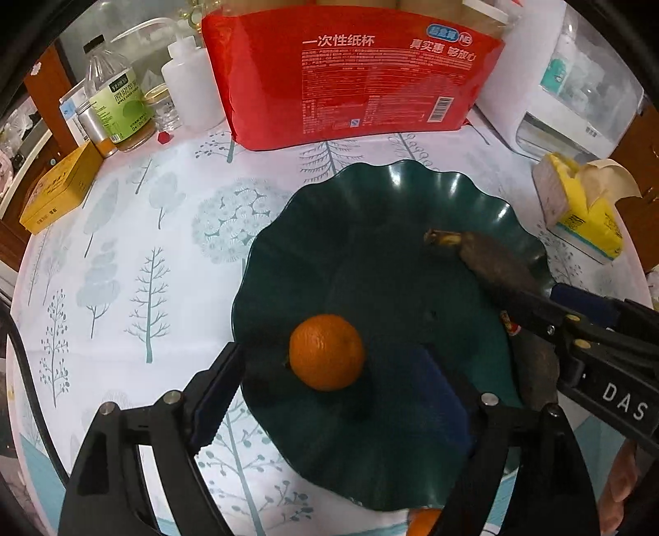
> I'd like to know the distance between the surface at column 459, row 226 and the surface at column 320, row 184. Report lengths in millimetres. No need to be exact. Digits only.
114
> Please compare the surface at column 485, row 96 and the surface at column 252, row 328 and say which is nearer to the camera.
surface at column 252, row 328
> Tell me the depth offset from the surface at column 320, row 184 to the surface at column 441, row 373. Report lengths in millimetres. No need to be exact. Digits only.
-87
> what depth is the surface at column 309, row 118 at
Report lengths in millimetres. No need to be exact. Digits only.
195
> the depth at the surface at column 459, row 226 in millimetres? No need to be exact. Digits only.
181
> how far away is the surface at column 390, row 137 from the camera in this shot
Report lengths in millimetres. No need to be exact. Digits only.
239
